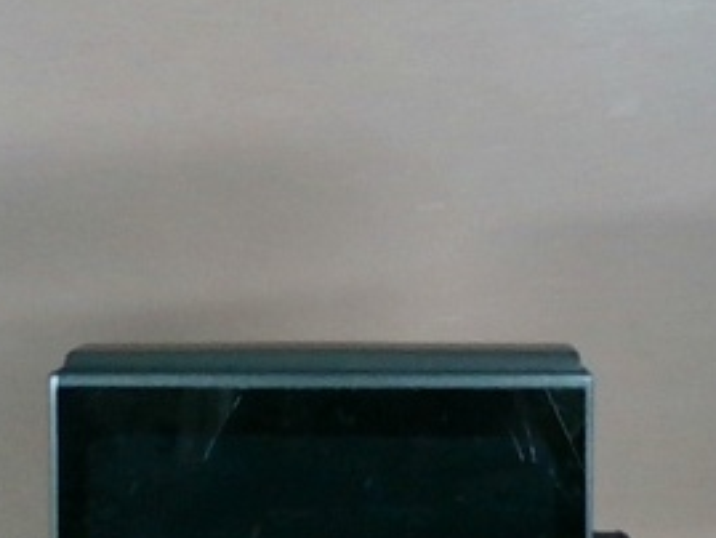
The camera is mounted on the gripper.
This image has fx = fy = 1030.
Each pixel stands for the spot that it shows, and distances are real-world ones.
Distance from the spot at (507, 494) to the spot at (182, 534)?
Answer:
Just about 4.4 centimetres.
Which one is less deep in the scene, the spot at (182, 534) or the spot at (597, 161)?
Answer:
The spot at (182, 534).
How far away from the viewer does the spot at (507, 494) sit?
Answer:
Depth: 14.0 centimetres.
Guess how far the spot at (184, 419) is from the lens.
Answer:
Maybe 13.9 centimetres.
